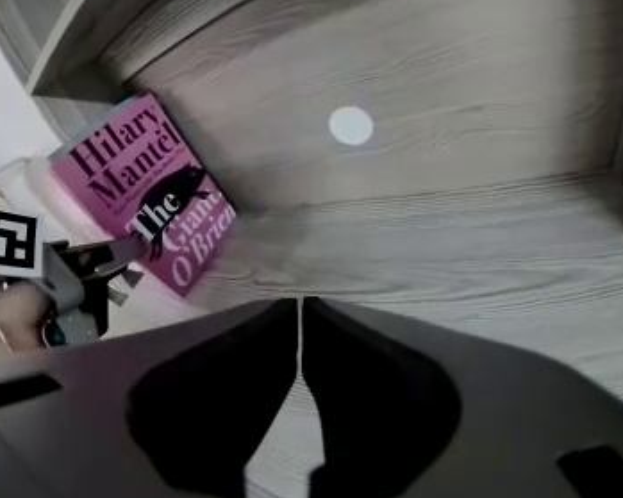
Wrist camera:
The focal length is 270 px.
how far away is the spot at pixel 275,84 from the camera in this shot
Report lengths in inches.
9.9 inches
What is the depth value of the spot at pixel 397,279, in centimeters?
27.4 centimeters
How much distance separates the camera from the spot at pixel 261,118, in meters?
0.294 meters
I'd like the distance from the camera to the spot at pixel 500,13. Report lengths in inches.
5.5 inches
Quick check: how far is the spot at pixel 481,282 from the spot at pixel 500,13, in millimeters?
234 millimeters
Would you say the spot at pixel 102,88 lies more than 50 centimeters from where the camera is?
no
